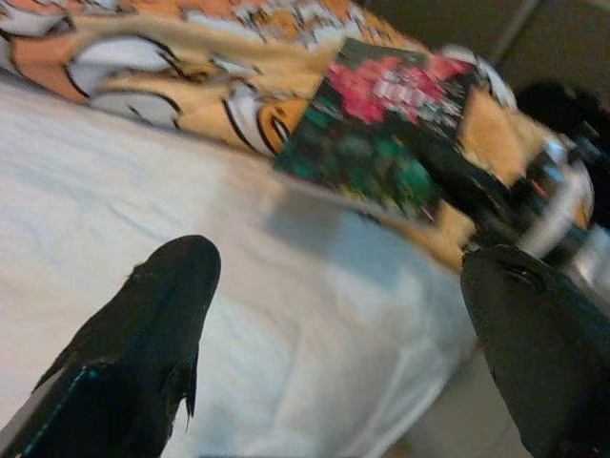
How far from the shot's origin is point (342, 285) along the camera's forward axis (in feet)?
1.224

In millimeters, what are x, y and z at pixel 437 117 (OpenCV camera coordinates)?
(116, -101, 347)

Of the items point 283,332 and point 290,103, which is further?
point 290,103

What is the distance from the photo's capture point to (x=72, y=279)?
29.4 centimetres

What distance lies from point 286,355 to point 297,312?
3.9 centimetres

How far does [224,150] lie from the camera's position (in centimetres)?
44.3

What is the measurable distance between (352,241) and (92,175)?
0.260m

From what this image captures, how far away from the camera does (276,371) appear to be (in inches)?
12.09

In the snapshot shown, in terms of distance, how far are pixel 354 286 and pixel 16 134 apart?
35.5 cm

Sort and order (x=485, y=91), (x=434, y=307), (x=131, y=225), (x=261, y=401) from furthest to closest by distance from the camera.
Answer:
(x=485, y=91)
(x=434, y=307)
(x=131, y=225)
(x=261, y=401)

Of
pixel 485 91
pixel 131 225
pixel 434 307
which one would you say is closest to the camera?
pixel 131 225

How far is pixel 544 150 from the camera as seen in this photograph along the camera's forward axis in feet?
0.999

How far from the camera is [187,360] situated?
0.078 m

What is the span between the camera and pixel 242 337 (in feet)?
1.013

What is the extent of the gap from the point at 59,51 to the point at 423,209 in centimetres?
37.9

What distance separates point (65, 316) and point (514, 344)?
29.2cm

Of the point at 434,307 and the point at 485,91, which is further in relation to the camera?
the point at 485,91

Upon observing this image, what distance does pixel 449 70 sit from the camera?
1.248 feet

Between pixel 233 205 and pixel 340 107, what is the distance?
14.1cm

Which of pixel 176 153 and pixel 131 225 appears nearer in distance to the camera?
pixel 131 225

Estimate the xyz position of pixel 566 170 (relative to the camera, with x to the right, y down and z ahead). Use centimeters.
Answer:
(19.0, -4.4, 28.4)

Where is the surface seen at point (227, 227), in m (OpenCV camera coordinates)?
(-0.077, -0.003, 0.371)

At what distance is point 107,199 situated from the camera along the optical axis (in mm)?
352
